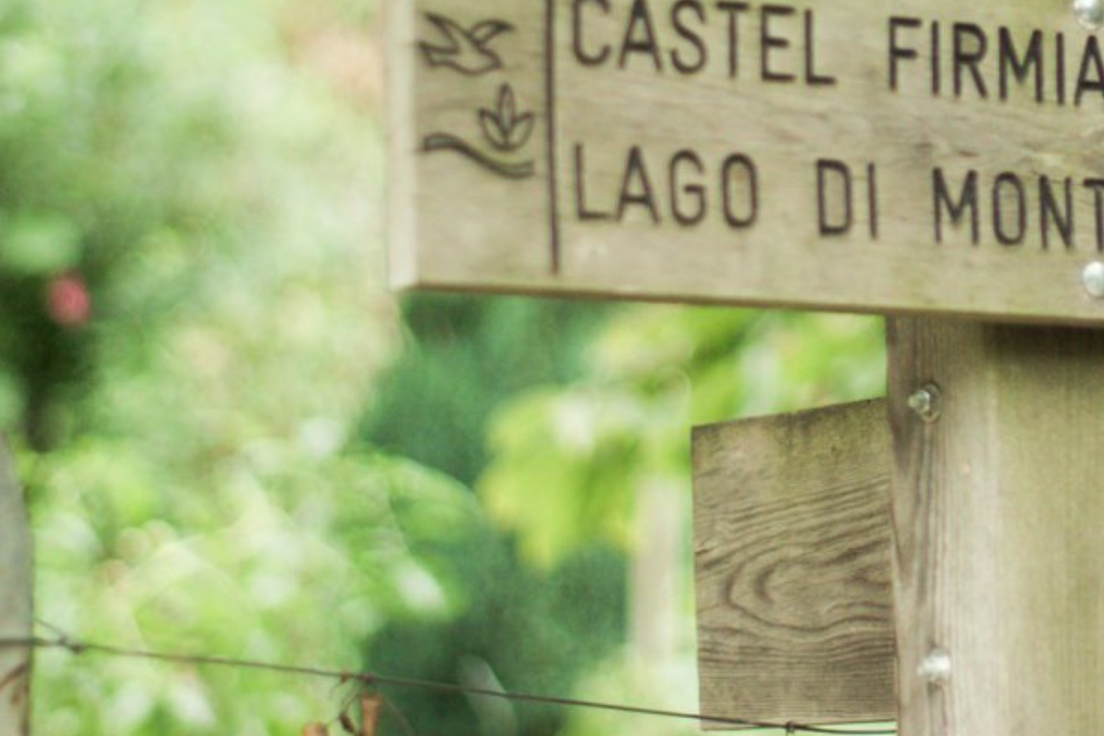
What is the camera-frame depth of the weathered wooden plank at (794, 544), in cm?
247.4
